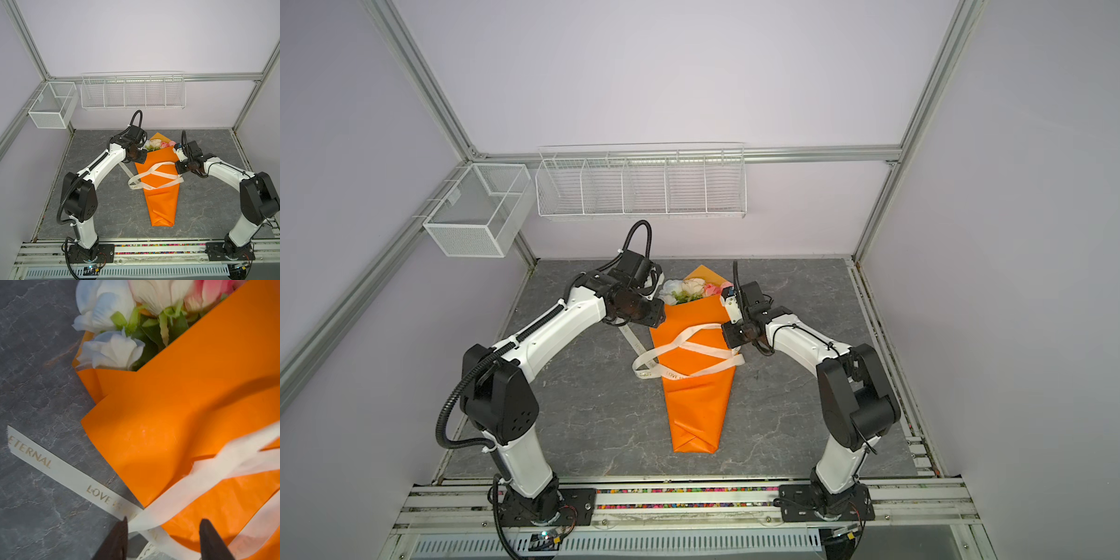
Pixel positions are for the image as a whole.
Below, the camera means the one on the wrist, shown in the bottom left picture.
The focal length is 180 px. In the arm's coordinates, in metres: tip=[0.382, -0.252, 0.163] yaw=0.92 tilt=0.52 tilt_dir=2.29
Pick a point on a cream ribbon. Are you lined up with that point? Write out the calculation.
Cream ribbon: at (244, 456)
Where the gripper would land: (146, 483)
Offset right in the picture: about 0.096 m
Offset up in the picture: about 0.031 m
Picture right, in the arm's axes = (cos(yaw), sin(yaw)) = (cos(0.92), sin(0.92)) = (0.606, 0.796)
Picture up, in the arm's axes = (-sin(yaw), cos(yaw)) = (-0.796, 0.606)
Move = offset right * picture right + offset up * picture up = 0.096 * (0.606, 0.796) + 0.031 * (-0.796, 0.606) = (0.034, 0.095) m
Target = tip + move = (0.382, -0.252) + (0.034, 0.095) = (0.416, -0.157) m
Distance to move = sqrt(0.034^2 + 0.095^2) = 0.101 m
Lined up (within 0.02 m)? 0.101 >= 0.02, so no
